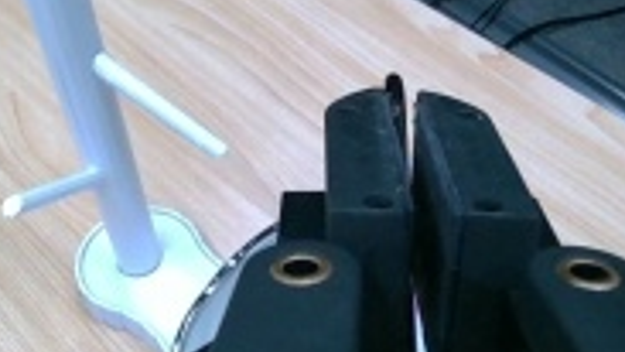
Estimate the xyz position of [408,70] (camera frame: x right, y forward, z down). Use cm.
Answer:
(5.8, 44.2, -6.4)

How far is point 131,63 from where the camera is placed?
1.502 ft

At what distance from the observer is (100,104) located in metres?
0.27

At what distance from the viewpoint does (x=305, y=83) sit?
43.9 cm

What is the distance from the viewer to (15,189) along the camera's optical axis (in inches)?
15.61

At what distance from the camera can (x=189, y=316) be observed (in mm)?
243

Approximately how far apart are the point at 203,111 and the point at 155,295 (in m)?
0.13

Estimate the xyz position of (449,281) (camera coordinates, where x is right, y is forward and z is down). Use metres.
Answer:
(0.015, 0.080, 0.011)

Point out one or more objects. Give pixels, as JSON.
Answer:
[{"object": "thin dark wire", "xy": [394, 97]}]

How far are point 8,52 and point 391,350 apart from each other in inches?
17.38

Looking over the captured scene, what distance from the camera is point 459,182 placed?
8.3 centimetres

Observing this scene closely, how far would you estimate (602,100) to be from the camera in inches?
51.10

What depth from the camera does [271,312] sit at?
0.222 feet

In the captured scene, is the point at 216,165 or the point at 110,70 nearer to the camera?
the point at 110,70

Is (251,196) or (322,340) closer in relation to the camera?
(322,340)

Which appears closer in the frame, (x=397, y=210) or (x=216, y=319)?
(x=397, y=210)

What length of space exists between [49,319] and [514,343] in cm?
30.6
